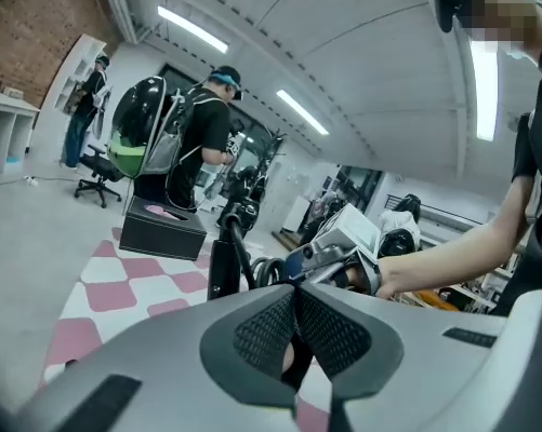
Depth reading at the point at (249, 80), in m? Just the number.
Answer: 2.73
How much further from the lens than the point at (269, 314) is the point at (175, 283), in m? Just the number.
Answer: 0.26
distance camera the point at (181, 66)
Measure in m. Just the number.
Answer: 2.63
How far do you reckon the point at (249, 80) is from the point at (181, 66), in m? Just the number.
Answer: 1.67
Work out how far the point at (361, 268) is from the camera's viewpoint. Measure in m. Just the number.
Answer: 0.15
